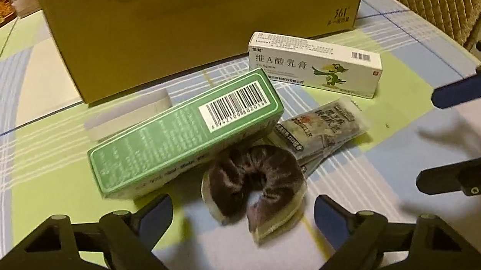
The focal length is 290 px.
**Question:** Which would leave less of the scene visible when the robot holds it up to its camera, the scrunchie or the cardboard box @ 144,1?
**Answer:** The cardboard box.

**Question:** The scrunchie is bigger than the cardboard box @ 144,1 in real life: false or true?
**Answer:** False.

